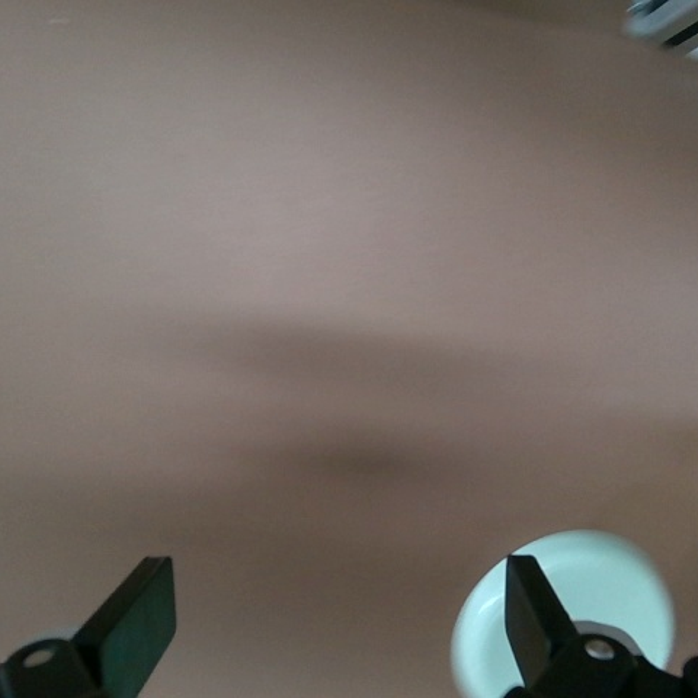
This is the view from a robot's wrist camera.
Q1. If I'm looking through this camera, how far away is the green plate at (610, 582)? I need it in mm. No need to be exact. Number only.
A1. 448

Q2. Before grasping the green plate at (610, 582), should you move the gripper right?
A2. Yes.

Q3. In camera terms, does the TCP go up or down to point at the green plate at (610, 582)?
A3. down

